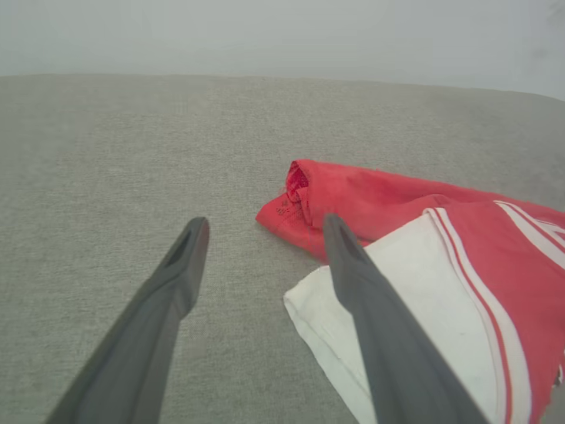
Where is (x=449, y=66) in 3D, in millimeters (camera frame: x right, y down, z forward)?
(377, -327, 628)

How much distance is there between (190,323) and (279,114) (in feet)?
0.804

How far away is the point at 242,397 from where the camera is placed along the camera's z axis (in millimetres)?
170

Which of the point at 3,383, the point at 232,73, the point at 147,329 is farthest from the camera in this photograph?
the point at 232,73

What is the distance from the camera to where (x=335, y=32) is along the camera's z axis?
530mm

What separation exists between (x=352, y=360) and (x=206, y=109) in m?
0.288

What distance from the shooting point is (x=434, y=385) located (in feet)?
0.177

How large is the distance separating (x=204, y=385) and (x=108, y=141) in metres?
0.234

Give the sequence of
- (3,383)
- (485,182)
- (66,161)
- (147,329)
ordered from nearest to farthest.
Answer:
(147,329), (3,383), (66,161), (485,182)

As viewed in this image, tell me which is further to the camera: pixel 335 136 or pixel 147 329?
pixel 335 136

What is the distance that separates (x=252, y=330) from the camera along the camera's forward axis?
18.8 centimetres

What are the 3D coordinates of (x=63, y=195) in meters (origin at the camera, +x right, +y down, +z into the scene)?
(-0.178, -0.013, 0.228)

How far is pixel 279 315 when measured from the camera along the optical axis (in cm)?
19.5

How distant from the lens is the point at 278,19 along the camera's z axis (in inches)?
19.58

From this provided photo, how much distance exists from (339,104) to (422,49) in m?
0.369

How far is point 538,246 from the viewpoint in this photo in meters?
0.215

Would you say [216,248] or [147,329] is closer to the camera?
[147,329]

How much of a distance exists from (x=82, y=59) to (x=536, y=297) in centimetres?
69.6

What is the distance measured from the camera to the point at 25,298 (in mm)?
179

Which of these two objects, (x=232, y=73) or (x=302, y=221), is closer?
(x=302, y=221)

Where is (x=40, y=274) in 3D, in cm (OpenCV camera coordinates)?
(-16.4, 4.2, 18.9)

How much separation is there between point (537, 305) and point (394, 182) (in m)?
0.125

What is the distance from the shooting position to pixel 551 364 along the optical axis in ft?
0.557
